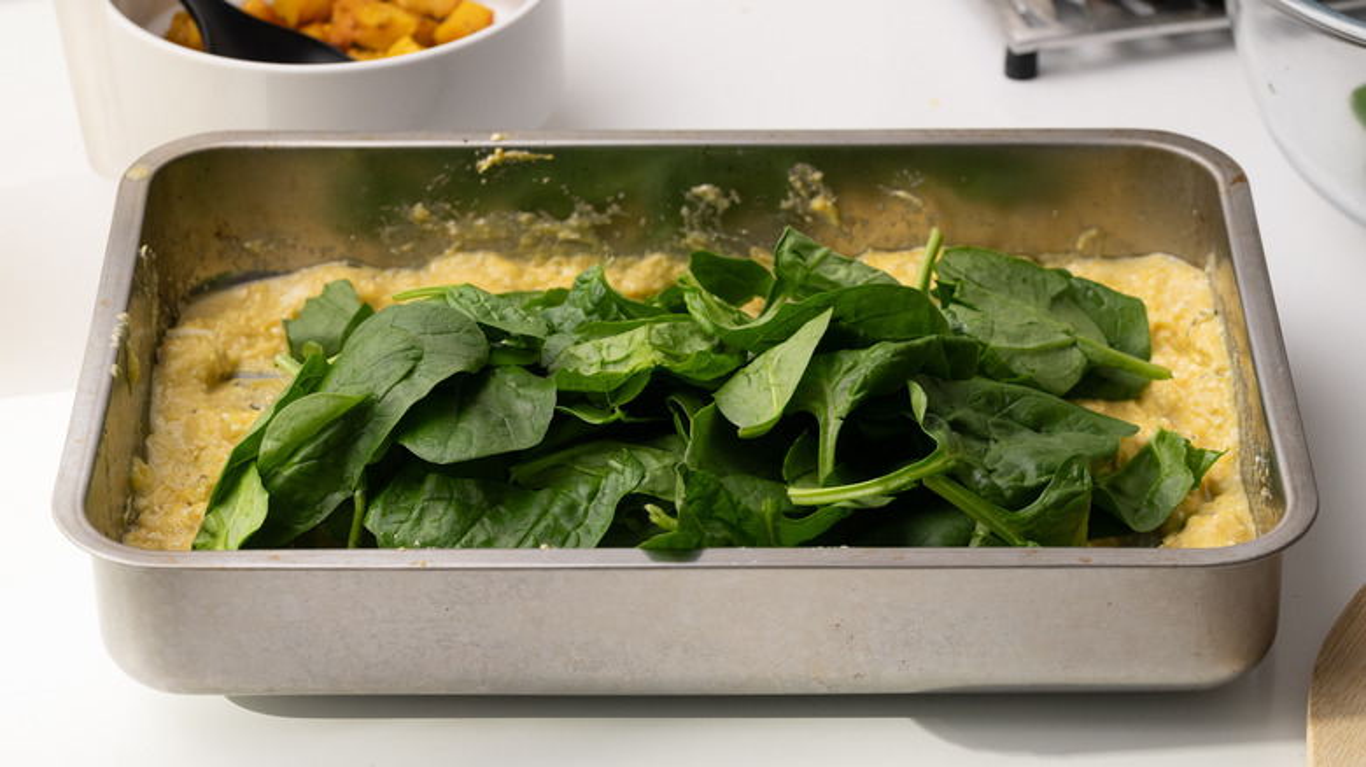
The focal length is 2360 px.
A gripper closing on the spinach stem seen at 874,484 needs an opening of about 0.004 metres.
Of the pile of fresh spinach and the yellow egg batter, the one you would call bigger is the yellow egg batter.
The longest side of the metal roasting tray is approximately 0.317 metres.
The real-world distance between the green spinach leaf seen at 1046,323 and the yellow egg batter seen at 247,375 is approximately 0.242 metres.
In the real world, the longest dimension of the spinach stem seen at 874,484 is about 0.042 metres.
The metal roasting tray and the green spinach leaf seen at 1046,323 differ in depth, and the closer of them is the metal roasting tray.
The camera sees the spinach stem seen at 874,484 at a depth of 0.609 metres.
